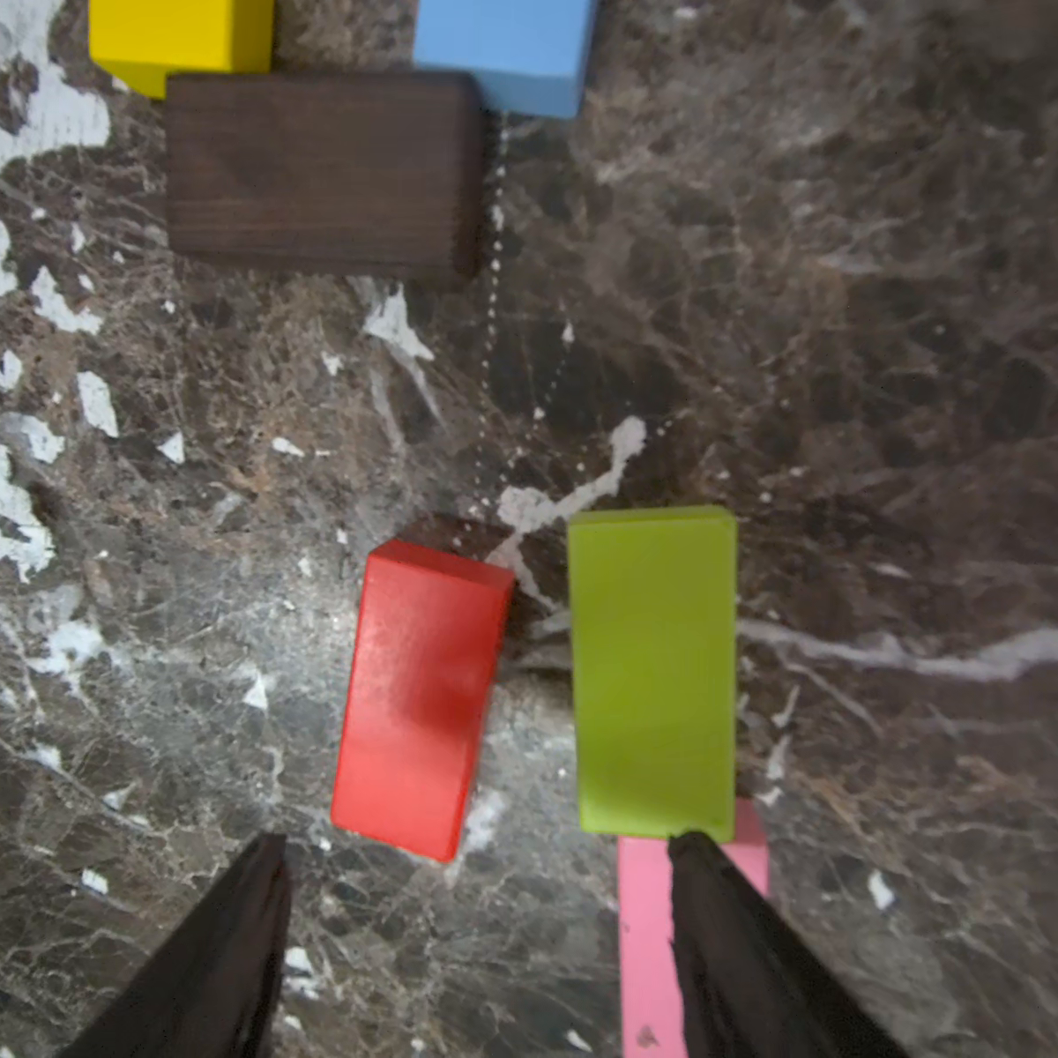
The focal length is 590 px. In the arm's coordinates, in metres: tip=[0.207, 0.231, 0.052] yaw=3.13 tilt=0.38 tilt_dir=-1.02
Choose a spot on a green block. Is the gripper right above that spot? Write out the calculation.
Green block: pixel (653, 669)
Where the gripper would land: (519, 739)
Error right in the image ~ 0.028 m
Error up in the image ~ 0.024 m
Image right, in the arm's axes = (cos(yaw), sin(yaw)) = (cos(3.13), sin(3.13)) = (-1.000, 0.012)
Image up, in the arm's axes = (-sin(yaw), cos(yaw)) = (-0.012, -1.000)
Move = error right * image right + error up * image up = 0.028 * (-1.000, 0.012) + 0.024 * (-0.012, -1.000) = (-0.028, -0.024) m
New position = tip + move = (0.207, 0.231) + (-0.028, -0.024) = (0.179, 0.207) m
Distance to move = sqrt((-0.028)**2 + (-0.024)**2) = 0.037 m
Lined up (within 0.02 m)? 0.037 >= 0.02, so no
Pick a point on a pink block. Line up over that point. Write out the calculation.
Pink block: pixel (644, 945)
Where the gripper would land: (519, 739)
Error right in the image ~ 0.029 m
Error up in the image ~ -0.035 m
Image right, in the arm's axes = (cos(yaw), sin(yaw)) = (cos(3.13), sin(3.13)) = (-1.000, 0.012)
Image up, in the arm's axes = (-sin(yaw), cos(yaw)) = (-0.012, -1.000)
Move = error right * image right + error up * image up = 0.029 * (-1.000, 0.012) + (-0.035) * (-0.012, -1.000) = (-0.029, 0.035) m
New position = tip + move = (0.207, 0.231) + (-0.029, 0.035) = (0.178, 0.266) m
Distance to move = sqrt((-0.029)**2 + 0.035**2) = 0.045 m
Lined up before the move (within 0.02 m)? 0.045 >= 0.02, so no
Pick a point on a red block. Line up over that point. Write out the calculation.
Red block: pixel (419, 697)
Where the gripper would land: (519, 739)
Error right in the image ~ -0.018 m
Error up in the image ~ 0.015 m
Image right, in the arm's axes = (cos(yaw), sin(yaw)) = (cos(3.13), sin(3.13)) = (-1.000, 0.012)
Image up, in the arm's axes = (-sin(yaw), cos(yaw)) = (-0.012, -1.000)
Move = error right * image right + error up * image up = -0.018 * (-1.000, 0.012) + 0.015 * (-0.012, -1.000) = (0.018, -0.015) m
New position = tip + move = (0.207, 0.231) + (0.018, -0.015) = (0.225, 0.216) m
Distance to move = sqrt(0.018**2 + (-0.015)**2) = 0.023 m
Lined up before the move (within 0.02 m)? 0.023 >= 0.02, so no
